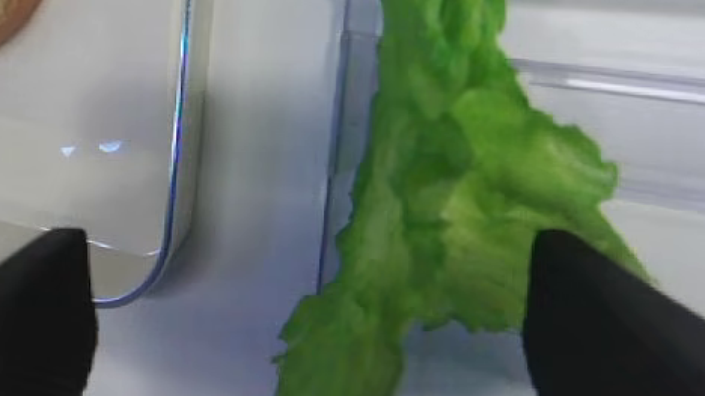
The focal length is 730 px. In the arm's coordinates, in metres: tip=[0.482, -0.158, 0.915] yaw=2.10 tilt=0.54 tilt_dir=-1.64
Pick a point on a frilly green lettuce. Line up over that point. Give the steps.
Frilly green lettuce: at (448, 169)
Going straight down, the gripper lands at: (371, 232)
Offset right in the picture ~ 0.016 m
Offset up in the picture ~ 0.014 m
Picture right, in the arm's axes = (cos(yaw), sin(yaw)) = (cos(2.10), sin(2.10)) = (-0.505, 0.863)
Picture up, in the arm's axes = (-sin(yaw), cos(yaw)) = (-0.863, -0.505)
Move = offset right * picture right + offset up * picture up = 0.016 * (-0.505, 0.863) + 0.014 * (-0.863, -0.505) = (-0.020, 0.007) m
Target = tip + move = (0.482, -0.158) + (-0.020, 0.007) = (0.462, -0.151) m
Length of the move = sqrt((-0.020)**2 + 0.007**2) = 0.021 m
Lined up before moving (within 0.02 m)? 0.021 >= 0.02, so no
